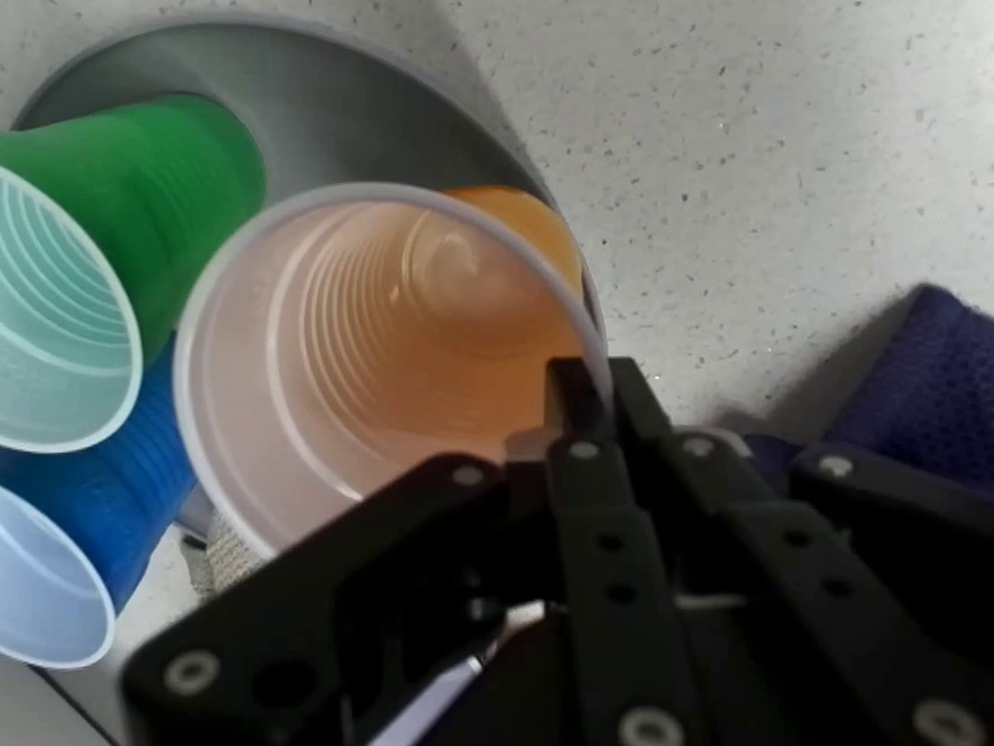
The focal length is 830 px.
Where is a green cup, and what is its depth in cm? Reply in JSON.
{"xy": [25, 240], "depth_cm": 28.0}
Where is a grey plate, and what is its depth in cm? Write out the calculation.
Location: (350, 120)
Edges: (83, 52), (547, 190)
Size in pixels = √((547 - 83)² + (190 - 52)²) = 484 px
Actual size ≈ 17.1 cm
Distance from the camera = focal length · actual size / size in pixels = 830 · 17.1 / 484 = 29.3 cm
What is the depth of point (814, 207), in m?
0.28
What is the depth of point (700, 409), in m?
0.33
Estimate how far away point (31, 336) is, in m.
0.27
